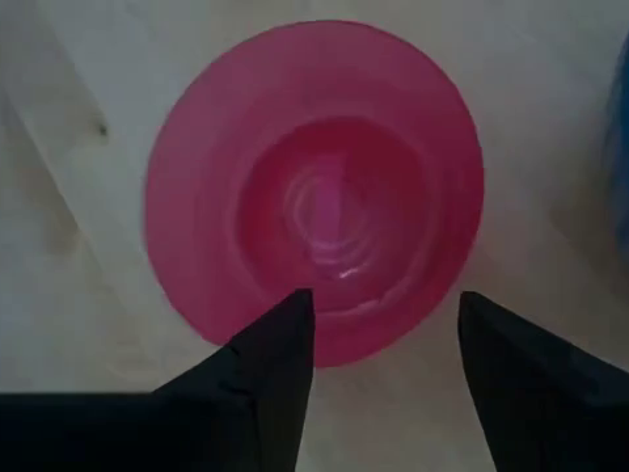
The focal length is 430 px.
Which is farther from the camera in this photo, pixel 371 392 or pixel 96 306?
pixel 96 306

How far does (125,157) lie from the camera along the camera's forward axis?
219 millimetres

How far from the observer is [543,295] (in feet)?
0.500

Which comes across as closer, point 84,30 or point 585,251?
point 585,251

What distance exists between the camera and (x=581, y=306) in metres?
0.148

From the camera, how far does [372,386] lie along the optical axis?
165 mm

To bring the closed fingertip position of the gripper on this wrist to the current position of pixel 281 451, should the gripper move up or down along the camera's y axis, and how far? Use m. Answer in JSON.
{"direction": "down", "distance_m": 0.019}

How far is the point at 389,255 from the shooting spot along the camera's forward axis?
0.554ft

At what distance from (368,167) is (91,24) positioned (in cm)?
18.2

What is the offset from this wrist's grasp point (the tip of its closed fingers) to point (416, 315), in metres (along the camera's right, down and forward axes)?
(0.023, 0.012, 0.055)

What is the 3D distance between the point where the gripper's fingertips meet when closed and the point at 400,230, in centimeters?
6.7

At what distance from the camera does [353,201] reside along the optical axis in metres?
0.178

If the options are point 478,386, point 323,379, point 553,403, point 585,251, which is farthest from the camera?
point 323,379

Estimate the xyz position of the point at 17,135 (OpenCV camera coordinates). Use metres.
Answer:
(-0.165, -0.056, 0.244)

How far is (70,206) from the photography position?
22.5 cm

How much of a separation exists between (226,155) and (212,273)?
0.052 m

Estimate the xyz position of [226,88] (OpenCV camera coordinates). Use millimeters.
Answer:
(-35, -59, 173)

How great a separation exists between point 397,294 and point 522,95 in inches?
3.70

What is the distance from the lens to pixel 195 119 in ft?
0.567

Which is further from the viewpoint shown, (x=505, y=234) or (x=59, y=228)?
(x=59, y=228)

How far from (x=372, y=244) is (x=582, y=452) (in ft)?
0.397

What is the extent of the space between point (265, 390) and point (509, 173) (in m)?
0.137

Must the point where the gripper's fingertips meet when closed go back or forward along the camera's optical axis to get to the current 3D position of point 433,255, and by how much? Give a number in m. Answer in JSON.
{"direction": "forward", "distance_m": 0.055}

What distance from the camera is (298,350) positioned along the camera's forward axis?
0.084m

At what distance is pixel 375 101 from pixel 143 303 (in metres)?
0.139

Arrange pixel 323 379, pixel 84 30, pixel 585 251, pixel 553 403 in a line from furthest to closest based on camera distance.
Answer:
pixel 84 30 > pixel 323 379 > pixel 585 251 > pixel 553 403

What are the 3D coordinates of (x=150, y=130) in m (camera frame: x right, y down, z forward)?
(-0.082, -0.053, 0.217)
